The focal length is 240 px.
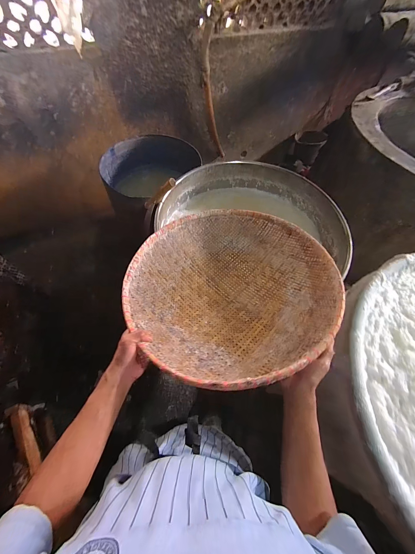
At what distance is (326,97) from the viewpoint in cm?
210.3

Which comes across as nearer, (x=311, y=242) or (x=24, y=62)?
(x=311, y=242)

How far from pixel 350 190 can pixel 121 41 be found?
4.856 ft

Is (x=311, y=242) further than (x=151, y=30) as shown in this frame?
No

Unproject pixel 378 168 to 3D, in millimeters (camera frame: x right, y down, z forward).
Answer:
(878, -555, 1205)

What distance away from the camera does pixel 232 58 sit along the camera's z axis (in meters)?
1.53

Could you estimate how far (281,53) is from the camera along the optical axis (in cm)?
166.9

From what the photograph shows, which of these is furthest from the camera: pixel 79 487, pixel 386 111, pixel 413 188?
pixel 386 111

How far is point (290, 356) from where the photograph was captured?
0.50 m

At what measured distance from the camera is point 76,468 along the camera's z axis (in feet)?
1.20

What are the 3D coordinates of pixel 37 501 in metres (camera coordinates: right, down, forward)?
(-0.235, 0.309, 0.324)

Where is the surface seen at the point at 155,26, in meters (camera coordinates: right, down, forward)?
(-0.279, -1.345, 1.267)

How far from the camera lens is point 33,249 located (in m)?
1.73

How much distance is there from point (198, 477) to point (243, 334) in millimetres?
305

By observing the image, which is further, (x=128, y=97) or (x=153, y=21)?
(x=128, y=97)

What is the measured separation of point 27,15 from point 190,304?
1559mm

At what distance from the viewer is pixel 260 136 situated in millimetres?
2140

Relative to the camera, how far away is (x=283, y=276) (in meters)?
0.69

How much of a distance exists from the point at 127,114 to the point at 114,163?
1.206 feet

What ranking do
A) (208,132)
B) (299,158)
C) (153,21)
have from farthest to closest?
1. (299,158)
2. (208,132)
3. (153,21)

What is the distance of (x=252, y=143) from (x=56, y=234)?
6.021 feet

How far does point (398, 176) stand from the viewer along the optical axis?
1.15 meters

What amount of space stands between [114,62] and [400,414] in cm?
194.9
